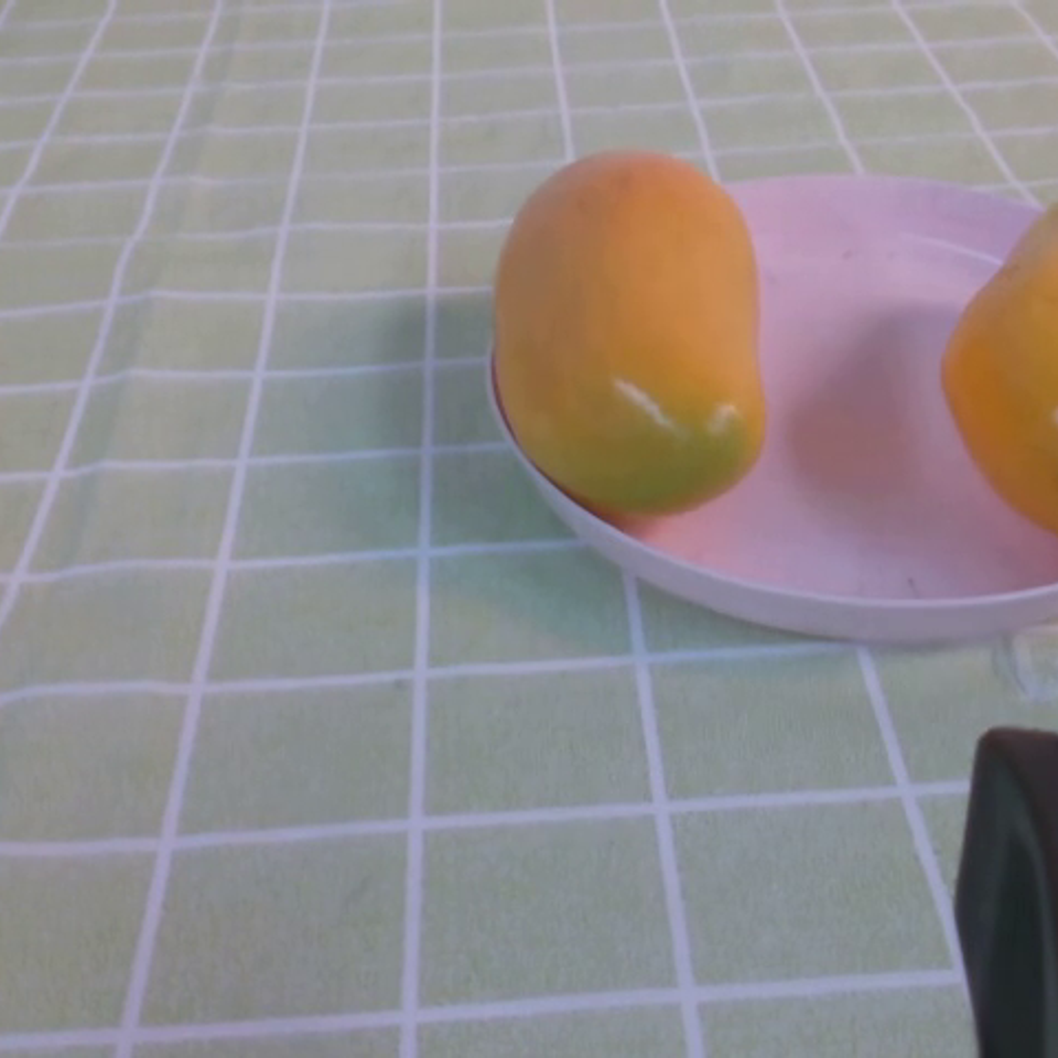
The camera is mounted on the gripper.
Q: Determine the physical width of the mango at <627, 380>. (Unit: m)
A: 0.064 metres
